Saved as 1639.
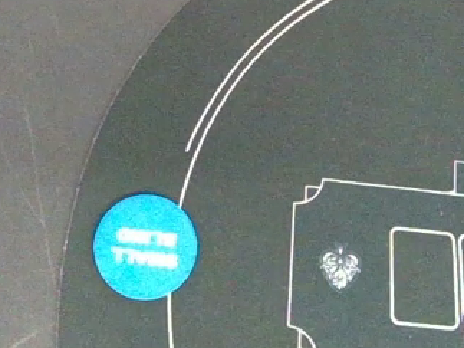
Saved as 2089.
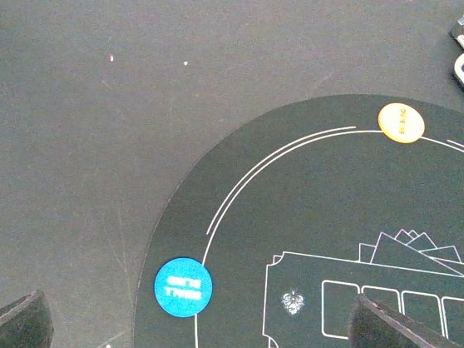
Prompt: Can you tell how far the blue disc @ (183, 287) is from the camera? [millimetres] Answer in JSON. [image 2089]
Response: {"estimate_mm": 275}

